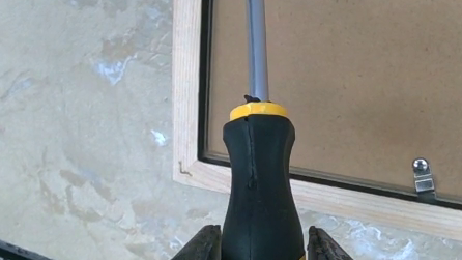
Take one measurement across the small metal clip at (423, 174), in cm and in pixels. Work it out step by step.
Physical size: about 2.0 cm
Edges: (422, 158), (426, 199)
Size in the image = sqrt((426 - 422)^2 + (199 - 158)^2) = 41 px
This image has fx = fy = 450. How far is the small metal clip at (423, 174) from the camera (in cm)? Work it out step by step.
Depth = focal length * physical size / size in the image = 450 * 2.0 / 41 = 22.0 cm
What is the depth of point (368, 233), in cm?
23.3
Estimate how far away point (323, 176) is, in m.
0.222
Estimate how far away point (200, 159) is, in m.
0.233
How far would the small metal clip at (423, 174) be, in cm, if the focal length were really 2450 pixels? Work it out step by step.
Depth = focal length * physical size / size in the image = 2450 * 2.0 / 41 = 119.5 cm
